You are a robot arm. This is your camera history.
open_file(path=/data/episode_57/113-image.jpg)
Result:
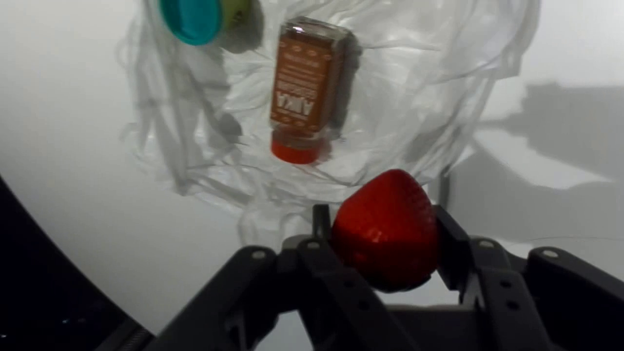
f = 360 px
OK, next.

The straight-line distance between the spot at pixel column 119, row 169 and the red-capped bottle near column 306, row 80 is 33.1 cm.
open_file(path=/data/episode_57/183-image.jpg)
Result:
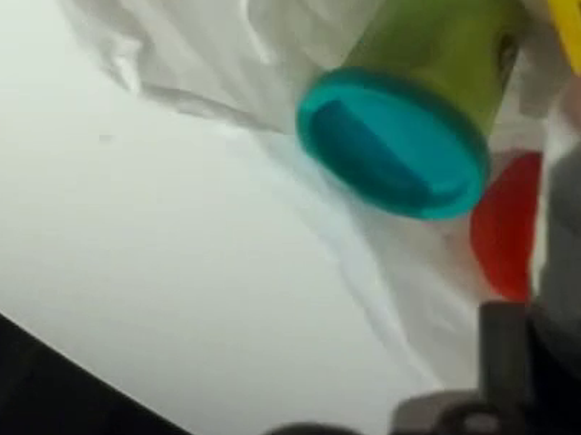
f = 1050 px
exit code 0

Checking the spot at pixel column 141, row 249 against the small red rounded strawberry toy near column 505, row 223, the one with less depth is the small red rounded strawberry toy near column 505, row 223.
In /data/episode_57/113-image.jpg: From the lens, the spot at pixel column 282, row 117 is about 28.1 cm away.
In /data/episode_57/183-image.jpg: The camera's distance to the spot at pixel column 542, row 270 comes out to 14.4 cm.
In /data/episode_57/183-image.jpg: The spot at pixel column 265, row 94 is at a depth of 27.5 cm.
